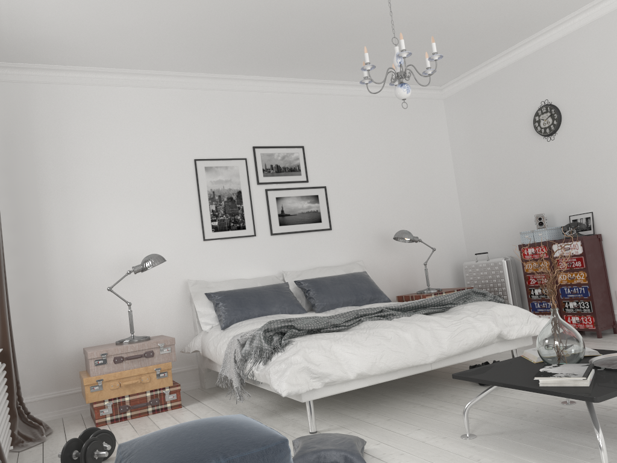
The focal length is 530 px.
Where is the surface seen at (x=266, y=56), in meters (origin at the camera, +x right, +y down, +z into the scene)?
(-0.40, -1.68, 5.12)

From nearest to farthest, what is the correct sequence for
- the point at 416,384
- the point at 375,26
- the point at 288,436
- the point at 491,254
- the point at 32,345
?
the point at 288,436, the point at 416,384, the point at 32,345, the point at 375,26, the point at 491,254

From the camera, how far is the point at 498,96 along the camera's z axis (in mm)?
6012

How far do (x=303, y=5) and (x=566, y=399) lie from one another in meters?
3.36

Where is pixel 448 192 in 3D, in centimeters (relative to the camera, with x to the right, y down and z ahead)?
(174, -48, 665)

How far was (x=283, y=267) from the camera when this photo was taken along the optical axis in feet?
18.1

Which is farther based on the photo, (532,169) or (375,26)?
(532,169)

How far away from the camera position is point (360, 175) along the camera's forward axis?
6.10 metres

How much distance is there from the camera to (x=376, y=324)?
354 cm

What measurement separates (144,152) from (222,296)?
158 centimetres

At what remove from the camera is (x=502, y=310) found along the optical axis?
3792mm

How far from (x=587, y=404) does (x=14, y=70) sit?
4.89 meters

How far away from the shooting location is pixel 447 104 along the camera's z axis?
6.75m

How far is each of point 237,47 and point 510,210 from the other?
343cm

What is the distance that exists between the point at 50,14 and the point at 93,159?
133 cm

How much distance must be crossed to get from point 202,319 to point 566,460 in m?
3.14

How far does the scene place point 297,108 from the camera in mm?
5853

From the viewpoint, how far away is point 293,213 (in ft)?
18.6

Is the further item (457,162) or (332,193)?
(457,162)

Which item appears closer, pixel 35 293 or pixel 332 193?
pixel 35 293

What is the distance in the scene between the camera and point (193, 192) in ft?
17.1

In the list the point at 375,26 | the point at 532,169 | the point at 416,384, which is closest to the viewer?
the point at 416,384

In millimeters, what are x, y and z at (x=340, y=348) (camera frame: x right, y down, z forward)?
(189, 685, 3140)
